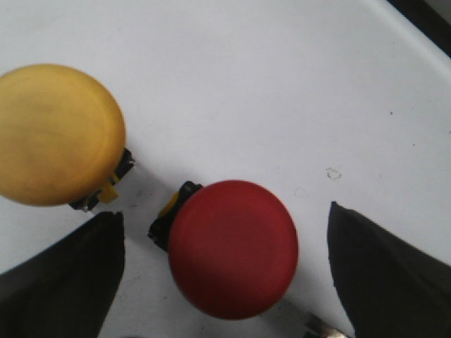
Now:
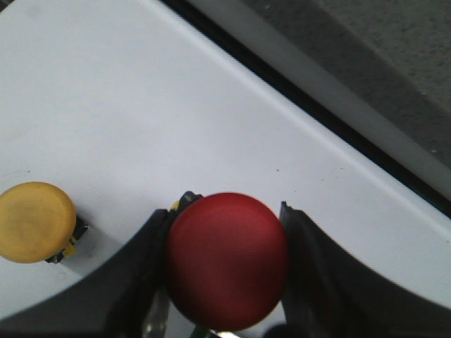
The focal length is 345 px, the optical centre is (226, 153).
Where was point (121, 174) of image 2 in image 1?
[181, 96]
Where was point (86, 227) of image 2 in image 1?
[131, 164]
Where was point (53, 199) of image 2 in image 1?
[87, 98]
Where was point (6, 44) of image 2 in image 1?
out of view
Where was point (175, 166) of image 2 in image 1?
[255, 94]
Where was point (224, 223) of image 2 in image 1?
moved
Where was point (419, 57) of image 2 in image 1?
out of view
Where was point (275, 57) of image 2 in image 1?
out of view
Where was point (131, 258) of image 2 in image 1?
on the gripper
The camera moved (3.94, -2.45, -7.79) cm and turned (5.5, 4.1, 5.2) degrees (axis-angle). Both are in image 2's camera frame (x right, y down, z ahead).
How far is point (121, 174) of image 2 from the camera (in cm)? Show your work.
Match in image 1: (181, 96)
Lens distortion: small
Without the rotation = (181, 96) rotated by (-5.5, -4.1, -5.2) degrees = (153, 134)
Parallax in y = 134 - 174 = -40 px
Pixels from centre = 134 - 153 = -19 px
Depth = (focal length × move down - pixels from centre × move ahead) / parallax = (345 × (-2.45) - (-19) × (-7.79)) / (-40) = (-845.25 - 148.01) / (-40) = -993.26 / (-40) = 24.8 cm
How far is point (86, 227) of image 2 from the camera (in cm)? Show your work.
Match in image 1: (131, 164)
Lens distortion: small
Without the rotation = (131, 164) rotated by (-5.5, -4.1, -5.2) degrees = (106, 208)
Parallax in x = 106 - 86 = 20 px
Pixels from centre = 106 - 226 = -120 px
Depth = (focal length × move right - pixels from centre × move ahead) / parallax = (345 × 3.94 - (-120) × (-7.79)) / 20 = (1359.3 - 934.8) / 20 = 424.5 / 20 = 21.2 cm
